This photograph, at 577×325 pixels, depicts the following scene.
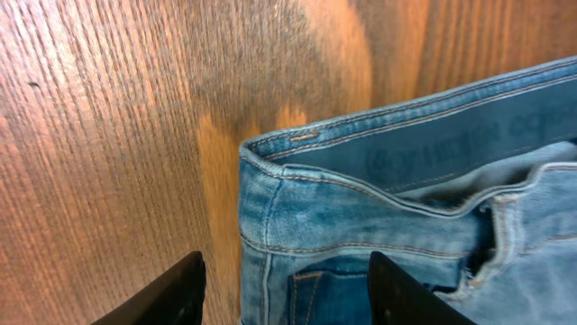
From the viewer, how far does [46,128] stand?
106 mm

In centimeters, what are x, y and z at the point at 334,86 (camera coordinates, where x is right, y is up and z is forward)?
(1.8, 3.2, 12.1)

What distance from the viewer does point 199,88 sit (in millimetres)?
113

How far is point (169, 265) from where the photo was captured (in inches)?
4.98

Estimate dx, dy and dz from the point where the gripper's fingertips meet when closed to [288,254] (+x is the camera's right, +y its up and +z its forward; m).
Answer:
(0.001, -0.006, 0.032)

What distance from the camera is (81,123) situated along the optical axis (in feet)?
0.354

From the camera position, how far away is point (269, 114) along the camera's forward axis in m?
0.119

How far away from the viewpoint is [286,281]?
130 millimetres

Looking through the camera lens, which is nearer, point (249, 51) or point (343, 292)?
point (249, 51)

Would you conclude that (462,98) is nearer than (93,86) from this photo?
No

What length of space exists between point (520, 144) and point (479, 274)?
6.8 cm

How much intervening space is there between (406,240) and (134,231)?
12.1 centimetres

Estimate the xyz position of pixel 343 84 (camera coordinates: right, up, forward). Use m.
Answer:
(0.023, 0.033, 0.122)

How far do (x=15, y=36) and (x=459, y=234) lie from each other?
19.7 cm

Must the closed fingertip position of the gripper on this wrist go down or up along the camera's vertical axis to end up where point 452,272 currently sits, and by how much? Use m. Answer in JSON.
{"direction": "down", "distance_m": 0.021}

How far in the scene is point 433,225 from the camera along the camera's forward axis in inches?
5.44

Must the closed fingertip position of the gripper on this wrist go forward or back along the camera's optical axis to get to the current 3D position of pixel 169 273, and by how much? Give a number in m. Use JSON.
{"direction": "back", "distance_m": 0.019}

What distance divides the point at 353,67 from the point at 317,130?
0.098 feet

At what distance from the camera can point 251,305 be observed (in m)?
0.133

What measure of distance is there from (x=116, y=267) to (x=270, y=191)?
0.239ft

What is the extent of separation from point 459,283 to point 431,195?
52 mm

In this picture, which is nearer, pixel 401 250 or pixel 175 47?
pixel 175 47

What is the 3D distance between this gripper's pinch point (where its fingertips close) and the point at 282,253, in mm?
31

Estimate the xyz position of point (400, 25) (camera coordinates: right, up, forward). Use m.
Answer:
(0.046, 0.057, 0.120)

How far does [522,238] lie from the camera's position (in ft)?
0.487
